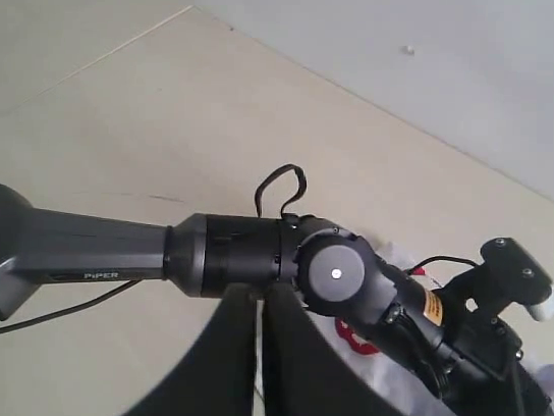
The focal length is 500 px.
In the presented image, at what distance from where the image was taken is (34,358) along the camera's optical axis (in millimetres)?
595

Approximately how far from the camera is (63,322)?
2.036 ft

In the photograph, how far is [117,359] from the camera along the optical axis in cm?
58.9

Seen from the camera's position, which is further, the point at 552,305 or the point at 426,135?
the point at 426,135

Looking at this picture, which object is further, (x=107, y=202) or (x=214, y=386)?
(x=107, y=202)

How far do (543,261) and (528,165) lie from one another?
0.414ft

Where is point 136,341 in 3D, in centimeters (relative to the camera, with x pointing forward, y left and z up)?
(60.1, 16.6, -15.7)

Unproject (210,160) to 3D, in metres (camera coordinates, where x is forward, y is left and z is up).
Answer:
(0.766, 0.103, 0.073)

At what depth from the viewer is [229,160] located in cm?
76.4

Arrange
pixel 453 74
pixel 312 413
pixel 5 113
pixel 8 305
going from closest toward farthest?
pixel 312 413 < pixel 8 305 < pixel 453 74 < pixel 5 113

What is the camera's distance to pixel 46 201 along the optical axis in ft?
2.410

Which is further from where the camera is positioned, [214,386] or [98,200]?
[98,200]

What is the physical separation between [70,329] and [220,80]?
19.19 inches

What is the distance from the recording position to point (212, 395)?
73 millimetres

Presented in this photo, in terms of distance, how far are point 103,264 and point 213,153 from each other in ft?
1.481

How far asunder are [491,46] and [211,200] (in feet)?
1.333

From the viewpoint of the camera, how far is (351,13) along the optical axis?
70.2 centimetres

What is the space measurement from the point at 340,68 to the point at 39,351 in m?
0.585

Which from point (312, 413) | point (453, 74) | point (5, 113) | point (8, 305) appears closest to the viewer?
point (312, 413)

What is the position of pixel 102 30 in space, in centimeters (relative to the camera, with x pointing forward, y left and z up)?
(100.0, 35.6, 36.2)

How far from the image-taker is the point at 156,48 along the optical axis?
3.138 feet

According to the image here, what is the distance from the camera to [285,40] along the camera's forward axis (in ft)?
2.799

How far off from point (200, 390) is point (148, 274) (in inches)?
11.63
